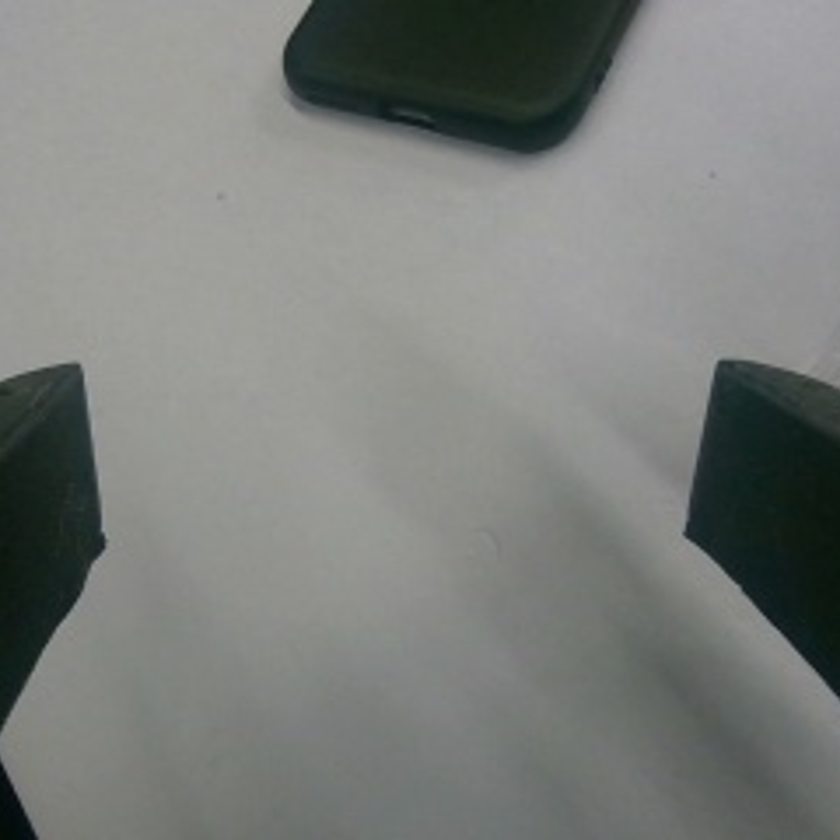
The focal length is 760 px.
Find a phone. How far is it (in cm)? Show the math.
Pixel: (481, 71)
Endpoints: (288, 75), (603, 75)
Size in pixels = 603 − 288 = 315 px
True size ≈ 7.4 cm
Depth = focal length × true size / size in pixels = 760 × 7.4 / 315 = 17.9 cm
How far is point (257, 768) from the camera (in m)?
0.137
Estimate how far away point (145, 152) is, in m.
0.204
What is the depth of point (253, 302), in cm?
17.5
